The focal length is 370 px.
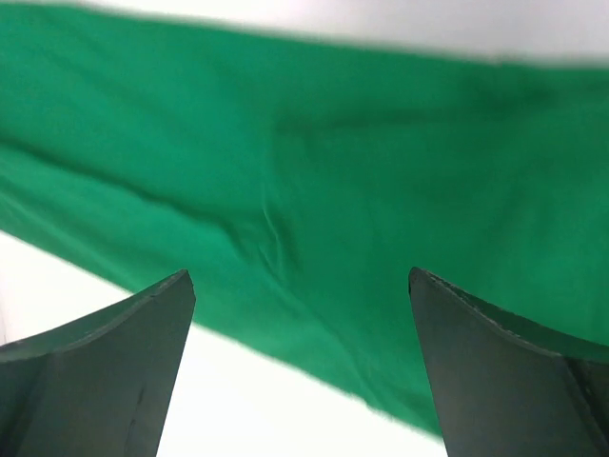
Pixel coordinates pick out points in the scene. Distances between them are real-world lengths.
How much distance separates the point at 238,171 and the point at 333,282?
96mm

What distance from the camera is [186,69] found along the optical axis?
0.239 meters

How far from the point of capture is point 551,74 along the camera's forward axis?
17.4 centimetres

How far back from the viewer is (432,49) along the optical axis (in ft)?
0.632

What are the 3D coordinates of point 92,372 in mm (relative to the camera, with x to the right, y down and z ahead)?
(-45, 29, 78)

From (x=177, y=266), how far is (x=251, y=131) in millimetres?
121

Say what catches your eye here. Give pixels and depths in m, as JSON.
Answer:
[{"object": "wrinkled green t-shirt", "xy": [314, 191], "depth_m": 0.229}]

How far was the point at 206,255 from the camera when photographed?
27.1cm

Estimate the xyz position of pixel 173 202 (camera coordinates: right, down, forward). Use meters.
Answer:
(-0.095, -0.024, 0.269)

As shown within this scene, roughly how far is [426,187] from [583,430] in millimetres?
160

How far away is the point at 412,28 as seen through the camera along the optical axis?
0.195m

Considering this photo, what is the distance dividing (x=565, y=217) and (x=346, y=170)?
0.117 meters

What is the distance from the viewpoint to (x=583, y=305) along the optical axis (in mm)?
191

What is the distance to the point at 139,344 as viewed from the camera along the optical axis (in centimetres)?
9.9

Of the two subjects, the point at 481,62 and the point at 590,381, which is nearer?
the point at 590,381

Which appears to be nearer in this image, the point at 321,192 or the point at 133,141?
the point at 321,192

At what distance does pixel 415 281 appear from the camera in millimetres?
143

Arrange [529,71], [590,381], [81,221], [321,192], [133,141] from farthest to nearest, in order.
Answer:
[81,221] > [133,141] > [321,192] > [529,71] > [590,381]
